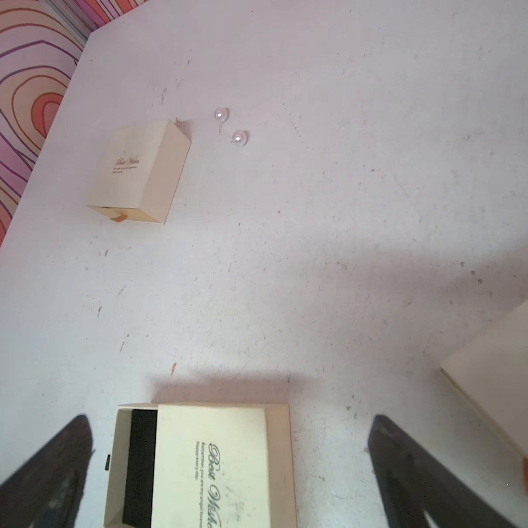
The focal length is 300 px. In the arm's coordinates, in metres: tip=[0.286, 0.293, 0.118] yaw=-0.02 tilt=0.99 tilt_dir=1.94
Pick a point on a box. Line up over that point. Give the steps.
Box: at (201, 468)
Going straight down, the gripper lands at: (319, 420)
Offset right in the picture ≈ -0.066 m
Offset up in the picture ≈ -0.024 m
Picture right, in the arm's axes = (cos(yaw), sin(yaw)) = (cos(-0.02), sin(-0.02)) = (1.000, -0.020)
Picture up, in the arm's axes = (-sin(yaw), cos(yaw)) = (0.020, 1.000)
Move = offset right × picture right + offset up × picture up = -0.066 × (1.000, -0.020) + (-0.024) × (0.020, 1.000) = (-0.066, -0.023) m
New position = tip + move = (0.286, 0.293) + (-0.066, -0.023) = (0.220, 0.270) m
Distance to move = √((-0.066)² + (-0.023)²) = 0.070 m
Already lined up (within 0.02 m)? 0.070 ≥ 0.02, so no
